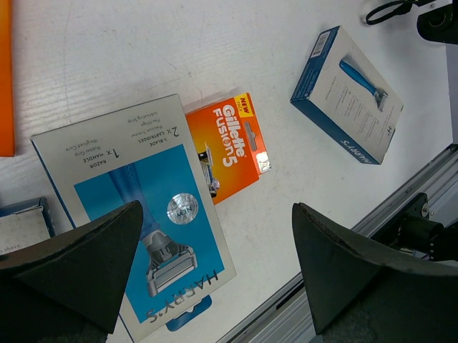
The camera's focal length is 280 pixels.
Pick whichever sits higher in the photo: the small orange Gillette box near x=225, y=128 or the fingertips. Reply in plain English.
In the photo, the small orange Gillette box near x=225, y=128 appears higher than the fingertips.

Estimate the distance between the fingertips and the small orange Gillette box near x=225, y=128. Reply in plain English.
It's 16.5 centimeters.

